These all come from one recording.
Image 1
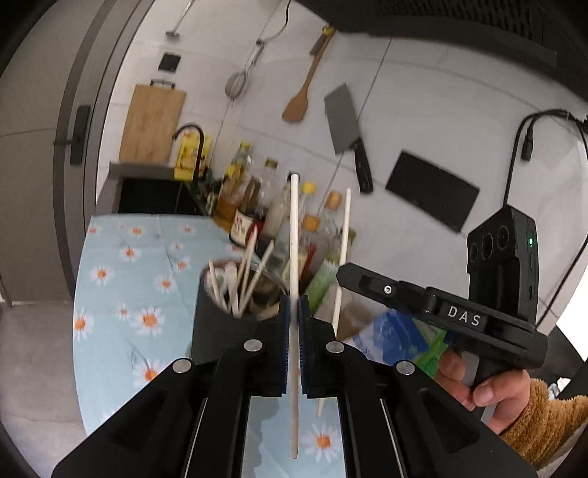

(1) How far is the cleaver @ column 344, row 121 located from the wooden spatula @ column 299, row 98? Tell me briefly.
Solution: approx 20 cm
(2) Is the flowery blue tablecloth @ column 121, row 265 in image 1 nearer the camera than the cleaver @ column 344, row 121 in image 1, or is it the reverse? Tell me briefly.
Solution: The flowery blue tablecloth is the nearer one.
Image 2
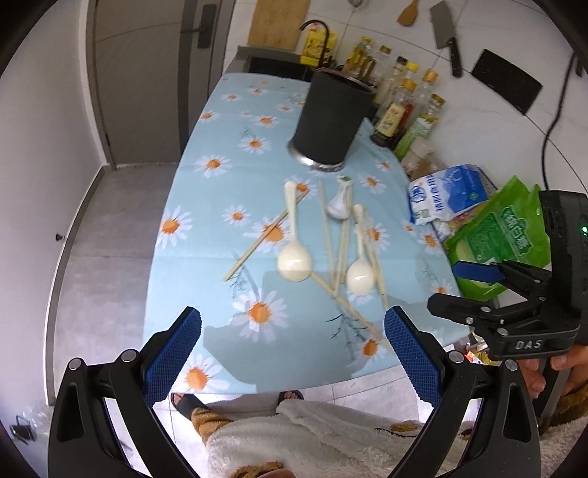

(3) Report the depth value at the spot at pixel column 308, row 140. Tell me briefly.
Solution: About 36 cm.
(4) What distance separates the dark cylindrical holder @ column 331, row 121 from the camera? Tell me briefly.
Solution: It's about 32 cm away.
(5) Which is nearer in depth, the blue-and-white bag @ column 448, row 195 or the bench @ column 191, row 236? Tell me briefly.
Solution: The bench is nearer.
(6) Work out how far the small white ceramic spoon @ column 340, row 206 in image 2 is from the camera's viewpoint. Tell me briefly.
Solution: 34 cm or so.
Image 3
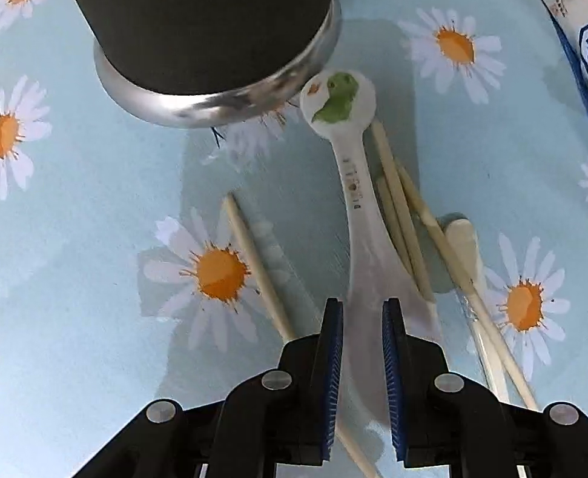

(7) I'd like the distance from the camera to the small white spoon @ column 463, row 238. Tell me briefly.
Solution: 14 cm, roughly.
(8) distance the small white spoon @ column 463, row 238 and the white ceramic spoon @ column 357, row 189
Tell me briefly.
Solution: Around 5 cm.
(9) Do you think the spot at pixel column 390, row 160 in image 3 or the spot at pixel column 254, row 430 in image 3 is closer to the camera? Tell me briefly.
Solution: It looks like the spot at pixel column 254, row 430 in image 3 is nearer.
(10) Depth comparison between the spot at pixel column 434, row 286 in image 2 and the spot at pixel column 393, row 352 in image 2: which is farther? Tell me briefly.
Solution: I think the spot at pixel column 434, row 286 in image 2.
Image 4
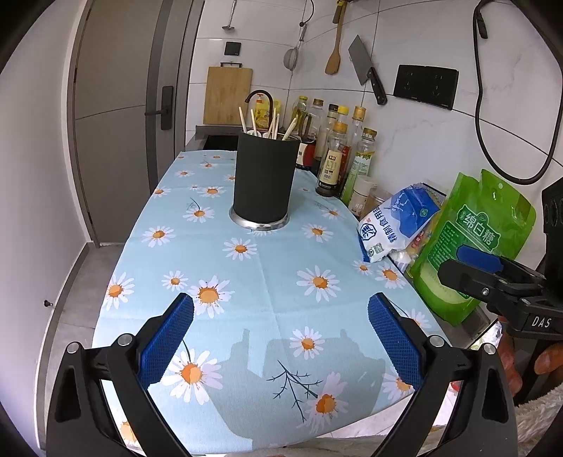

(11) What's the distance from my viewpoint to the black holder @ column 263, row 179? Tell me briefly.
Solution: I'd estimate 35 cm.
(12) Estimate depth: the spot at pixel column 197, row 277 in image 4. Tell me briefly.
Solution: I'd say 28 cm.
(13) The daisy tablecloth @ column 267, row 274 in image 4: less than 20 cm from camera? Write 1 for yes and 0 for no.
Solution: 0
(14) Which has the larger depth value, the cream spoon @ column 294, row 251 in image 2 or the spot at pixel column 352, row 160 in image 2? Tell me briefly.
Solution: The spot at pixel column 352, row 160 in image 2, I'd say.
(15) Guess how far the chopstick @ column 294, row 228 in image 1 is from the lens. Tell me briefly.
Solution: 14 cm.
